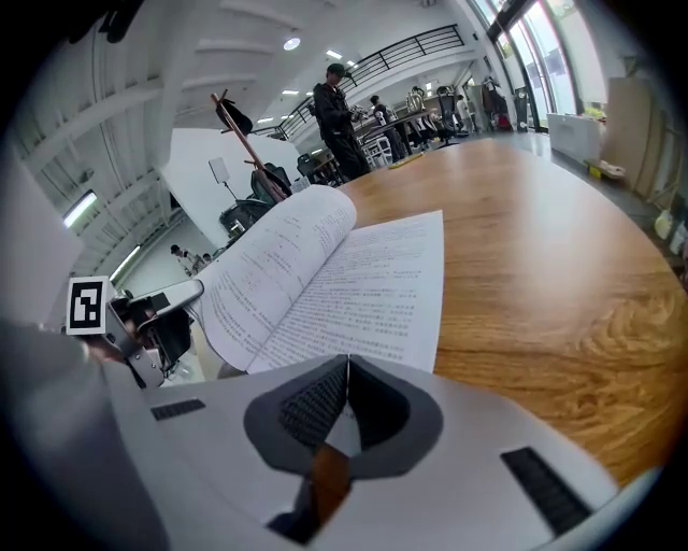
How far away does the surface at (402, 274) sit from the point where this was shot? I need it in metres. Approx. 0.154 m
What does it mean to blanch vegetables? Boil briefly, then cool in ice water
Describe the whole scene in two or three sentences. A wide, round view shows a wooden table with an open booklet of printed pages on it, and a gripper with dark jaws in the foreground. Behind the table is a bright room with a white ceiling, a railing on an upper level and large windows on the right. A person in dark clothes and a cap stands beyond the table.
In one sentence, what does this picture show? It shows a gripper in front of an open, printed booklet on a wooden table, in a large bright room with people in the background.
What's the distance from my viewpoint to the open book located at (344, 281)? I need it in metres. Approx. 0.190 m
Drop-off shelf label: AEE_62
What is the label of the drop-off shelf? AEE_62
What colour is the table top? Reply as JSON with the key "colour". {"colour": "brown"}
